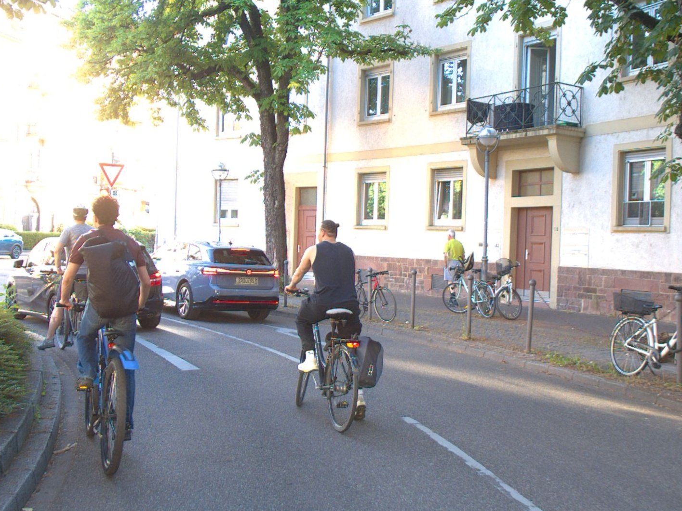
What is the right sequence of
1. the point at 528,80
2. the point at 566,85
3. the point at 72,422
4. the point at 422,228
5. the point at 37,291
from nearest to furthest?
the point at 72,422 → the point at 37,291 → the point at 566,85 → the point at 528,80 → the point at 422,228

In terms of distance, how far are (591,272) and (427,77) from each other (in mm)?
7652

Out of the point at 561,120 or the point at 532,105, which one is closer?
the point at 561,120

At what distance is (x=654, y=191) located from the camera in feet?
52.9

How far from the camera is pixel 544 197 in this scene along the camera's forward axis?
18451mm

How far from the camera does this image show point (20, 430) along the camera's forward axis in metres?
5.41

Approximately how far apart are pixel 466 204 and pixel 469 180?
23.5 inches

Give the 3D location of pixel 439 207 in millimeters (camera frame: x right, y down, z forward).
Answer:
(2773, -1289, 21763)

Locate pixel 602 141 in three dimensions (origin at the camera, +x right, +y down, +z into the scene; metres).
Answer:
(5.76, -2.39, 17.03)

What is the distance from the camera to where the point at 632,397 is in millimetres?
8606

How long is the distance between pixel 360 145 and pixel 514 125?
21.9 ft

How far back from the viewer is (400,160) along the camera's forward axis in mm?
22640

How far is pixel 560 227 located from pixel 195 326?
8860 mm

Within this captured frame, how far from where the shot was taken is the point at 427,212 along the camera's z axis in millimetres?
21805

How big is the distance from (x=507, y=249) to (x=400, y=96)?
590cm

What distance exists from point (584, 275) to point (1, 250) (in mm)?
35857

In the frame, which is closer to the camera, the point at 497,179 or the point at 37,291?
the point at 37,291

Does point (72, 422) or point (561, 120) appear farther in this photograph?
point (561, 120)

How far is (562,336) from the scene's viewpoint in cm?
1294

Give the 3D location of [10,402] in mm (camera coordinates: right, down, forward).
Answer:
(-2380, 1012, 5654)

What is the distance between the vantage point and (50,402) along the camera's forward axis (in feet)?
23.3

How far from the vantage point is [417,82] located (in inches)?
873

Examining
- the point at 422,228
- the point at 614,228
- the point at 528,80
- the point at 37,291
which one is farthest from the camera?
the point at 422,228
